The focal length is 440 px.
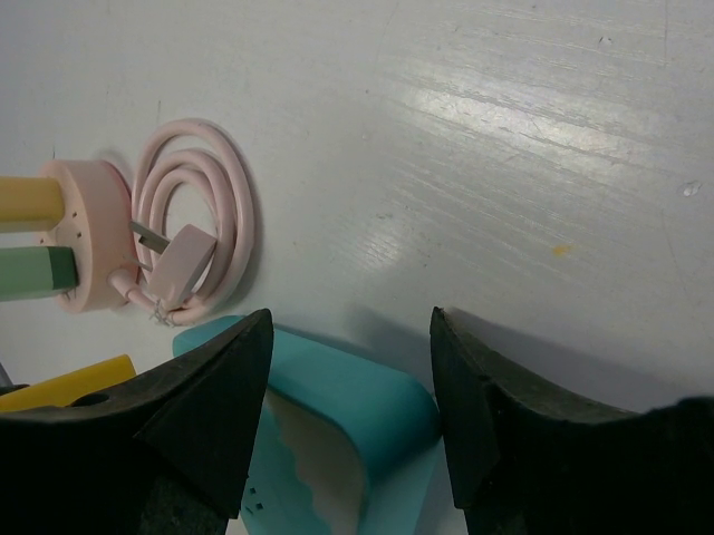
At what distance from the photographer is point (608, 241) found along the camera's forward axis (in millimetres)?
115

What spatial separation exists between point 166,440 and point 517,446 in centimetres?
5.5

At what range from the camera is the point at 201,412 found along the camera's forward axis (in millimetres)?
86

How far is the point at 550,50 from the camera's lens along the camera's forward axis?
0.117 meters

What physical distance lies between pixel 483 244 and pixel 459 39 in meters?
0.063

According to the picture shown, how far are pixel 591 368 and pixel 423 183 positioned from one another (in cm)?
7.5

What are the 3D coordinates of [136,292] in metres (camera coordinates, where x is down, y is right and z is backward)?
(0.016, -0.135, -0.255)

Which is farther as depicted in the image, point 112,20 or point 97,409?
point 112,20

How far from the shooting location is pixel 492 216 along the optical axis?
13.3 centimetres

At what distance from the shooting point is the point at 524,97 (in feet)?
0.403

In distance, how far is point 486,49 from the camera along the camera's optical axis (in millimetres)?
127

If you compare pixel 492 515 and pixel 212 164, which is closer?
pixel 492 515

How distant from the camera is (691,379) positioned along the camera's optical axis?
0.108m

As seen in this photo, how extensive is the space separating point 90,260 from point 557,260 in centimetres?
24.9

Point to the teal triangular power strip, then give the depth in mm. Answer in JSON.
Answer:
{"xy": [347, 418], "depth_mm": 119}

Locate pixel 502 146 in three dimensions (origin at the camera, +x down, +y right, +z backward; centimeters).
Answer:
(-3.5, 4.0, -12.8)

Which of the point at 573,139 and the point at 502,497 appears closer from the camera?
the point at 502,497

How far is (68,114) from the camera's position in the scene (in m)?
0.316
